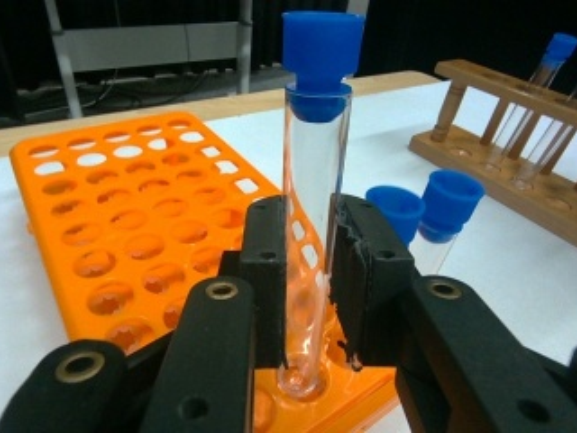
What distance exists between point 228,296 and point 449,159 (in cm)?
33.9

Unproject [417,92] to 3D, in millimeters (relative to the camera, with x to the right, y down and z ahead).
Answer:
(172, -165, 530)

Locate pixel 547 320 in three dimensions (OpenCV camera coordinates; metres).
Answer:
(0.154, 0.062, 0.238)

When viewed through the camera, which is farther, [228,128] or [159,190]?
[228,128]

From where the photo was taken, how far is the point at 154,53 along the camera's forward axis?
158.2cm

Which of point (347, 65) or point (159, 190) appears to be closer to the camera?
point (347, 65)

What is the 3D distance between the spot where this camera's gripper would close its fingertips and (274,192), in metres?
0.117

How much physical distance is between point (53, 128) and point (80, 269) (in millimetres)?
291

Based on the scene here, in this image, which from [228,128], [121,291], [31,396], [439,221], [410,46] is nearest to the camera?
[31,396]

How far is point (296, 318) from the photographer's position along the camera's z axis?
0.093 m

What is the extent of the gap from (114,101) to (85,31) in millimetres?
455

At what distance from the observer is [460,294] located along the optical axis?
0.237 ft

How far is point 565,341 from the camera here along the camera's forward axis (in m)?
0.227

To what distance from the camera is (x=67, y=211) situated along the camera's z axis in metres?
0.196

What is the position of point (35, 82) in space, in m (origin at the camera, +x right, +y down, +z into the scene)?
(-1.202, -0.638, 1.798)

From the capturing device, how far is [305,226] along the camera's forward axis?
8.2cm

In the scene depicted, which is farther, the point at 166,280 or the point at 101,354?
the point at 166,280

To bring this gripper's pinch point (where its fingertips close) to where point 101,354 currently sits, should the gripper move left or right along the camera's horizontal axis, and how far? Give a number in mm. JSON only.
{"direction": "left", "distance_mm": 34}

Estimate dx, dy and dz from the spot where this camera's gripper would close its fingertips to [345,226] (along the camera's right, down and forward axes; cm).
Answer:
(0.8, -0.5, -2.4)

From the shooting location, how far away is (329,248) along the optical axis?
0.281ft

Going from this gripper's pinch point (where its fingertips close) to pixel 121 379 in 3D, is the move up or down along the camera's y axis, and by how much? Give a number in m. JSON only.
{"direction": "down", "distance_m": 0.017}

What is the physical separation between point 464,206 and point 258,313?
0.230 feet

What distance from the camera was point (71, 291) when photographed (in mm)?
154

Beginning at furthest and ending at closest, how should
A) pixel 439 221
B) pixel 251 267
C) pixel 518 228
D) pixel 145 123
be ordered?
pixel 518 228 → pixel 145 123 → pixel 439 221 → pixel 251 267

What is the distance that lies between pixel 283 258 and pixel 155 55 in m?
1.743

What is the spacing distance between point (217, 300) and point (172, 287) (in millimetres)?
104

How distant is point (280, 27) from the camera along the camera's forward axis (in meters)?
2.266
